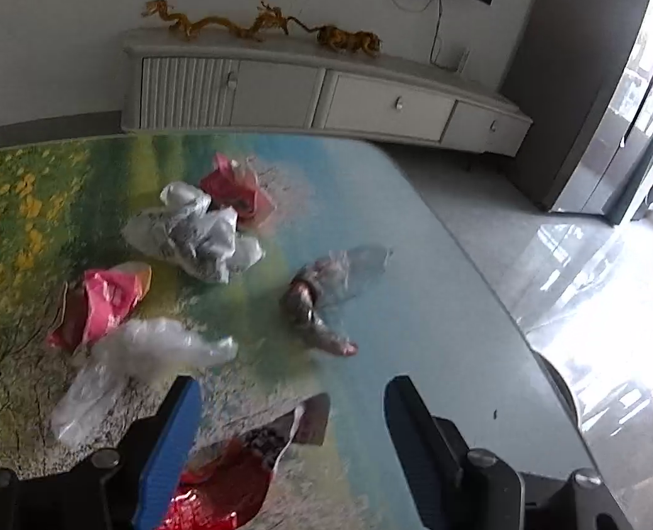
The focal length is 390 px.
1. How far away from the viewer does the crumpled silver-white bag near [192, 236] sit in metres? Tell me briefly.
Somewhere near 0.234 meters.
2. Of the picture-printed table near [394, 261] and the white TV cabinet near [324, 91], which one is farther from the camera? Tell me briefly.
The white TV cabinet, by depth.
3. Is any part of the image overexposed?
Yes, the shiny floor on the right is washed out by bright light.
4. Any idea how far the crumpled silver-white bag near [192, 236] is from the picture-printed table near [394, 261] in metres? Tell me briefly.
approx 0.172 meters
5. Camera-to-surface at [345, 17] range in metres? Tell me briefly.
Estimated at 1.296 meters.
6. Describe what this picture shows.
Crumpled plastic bags and red wrappers lie on a colorful painted-look tabletop in front of a gripper, with a low cabinet holding golden dragon and tiger-like figurines behind it.
